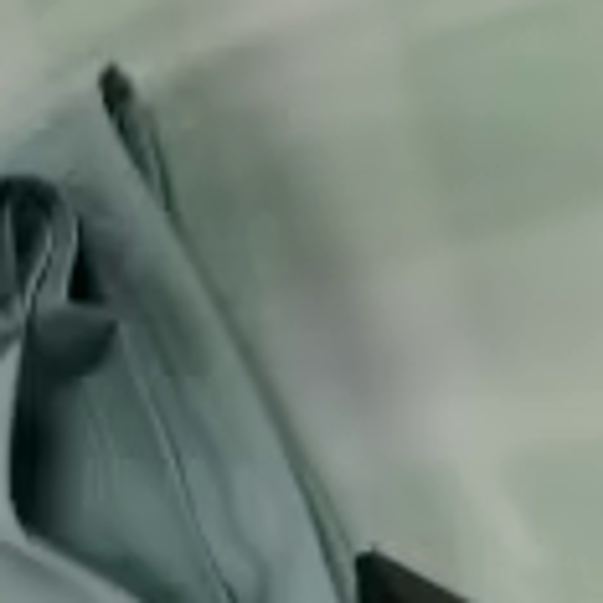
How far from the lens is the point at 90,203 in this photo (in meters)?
0.261

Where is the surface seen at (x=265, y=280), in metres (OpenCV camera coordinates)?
(-0.008, -0.004, 0.248)

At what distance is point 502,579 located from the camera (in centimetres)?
22.6

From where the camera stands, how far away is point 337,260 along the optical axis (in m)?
0.242

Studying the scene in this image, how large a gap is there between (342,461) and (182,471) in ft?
0.116

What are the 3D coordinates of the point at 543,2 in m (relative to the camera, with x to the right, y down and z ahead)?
(0.043, -0.054, 0.226)

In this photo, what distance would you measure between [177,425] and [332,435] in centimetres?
3.5

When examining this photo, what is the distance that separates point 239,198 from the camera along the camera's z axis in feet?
0.824

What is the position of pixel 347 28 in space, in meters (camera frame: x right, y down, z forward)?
(0.009, -0.055, 0.243)

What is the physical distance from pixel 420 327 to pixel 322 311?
0.068ft

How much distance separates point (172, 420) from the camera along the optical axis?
0.254 metres

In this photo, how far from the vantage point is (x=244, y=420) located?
0.811ft

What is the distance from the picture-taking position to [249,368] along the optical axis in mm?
250

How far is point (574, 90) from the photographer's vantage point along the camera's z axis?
0.223 meters

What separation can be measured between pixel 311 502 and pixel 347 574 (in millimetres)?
17

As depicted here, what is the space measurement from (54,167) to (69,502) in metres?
0.076

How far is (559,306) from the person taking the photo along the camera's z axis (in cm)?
22.3

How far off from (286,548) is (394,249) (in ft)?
0.213
